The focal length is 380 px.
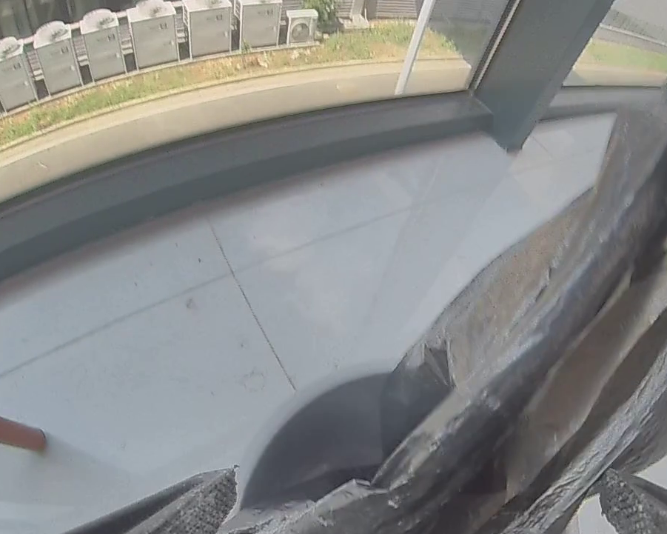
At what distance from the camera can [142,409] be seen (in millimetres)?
429

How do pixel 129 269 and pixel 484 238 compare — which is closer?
pixel 129 269

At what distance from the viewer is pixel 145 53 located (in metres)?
0.460

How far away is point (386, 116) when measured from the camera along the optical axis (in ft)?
2.333

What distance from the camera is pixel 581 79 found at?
1.022 metres

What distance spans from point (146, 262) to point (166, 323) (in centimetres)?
10.3

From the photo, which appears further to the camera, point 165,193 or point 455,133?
point 455,133

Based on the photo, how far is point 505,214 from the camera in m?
0.698

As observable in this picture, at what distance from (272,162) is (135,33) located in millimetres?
273

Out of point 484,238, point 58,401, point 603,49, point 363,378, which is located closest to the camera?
point 363,378

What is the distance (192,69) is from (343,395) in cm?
49.9

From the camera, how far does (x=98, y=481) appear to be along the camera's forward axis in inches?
14.76

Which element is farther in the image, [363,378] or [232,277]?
[232,277]

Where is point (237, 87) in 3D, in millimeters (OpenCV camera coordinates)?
(-155, -276, 574)

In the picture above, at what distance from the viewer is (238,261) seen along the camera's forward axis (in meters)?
0.558

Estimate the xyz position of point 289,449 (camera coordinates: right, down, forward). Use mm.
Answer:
(-31, 116, 232)

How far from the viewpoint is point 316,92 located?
25.80 inches

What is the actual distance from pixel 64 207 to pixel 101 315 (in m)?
0.166

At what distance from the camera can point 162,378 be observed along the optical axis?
0.453 metres

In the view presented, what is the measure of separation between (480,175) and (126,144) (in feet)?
2.117

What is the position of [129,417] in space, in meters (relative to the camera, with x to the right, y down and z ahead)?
(-0.248, 0.172, 0.421)

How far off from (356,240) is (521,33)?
0.556 meters

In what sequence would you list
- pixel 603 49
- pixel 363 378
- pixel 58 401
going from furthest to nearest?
pixel 603 49
pixel 58 401
pixel 363 378
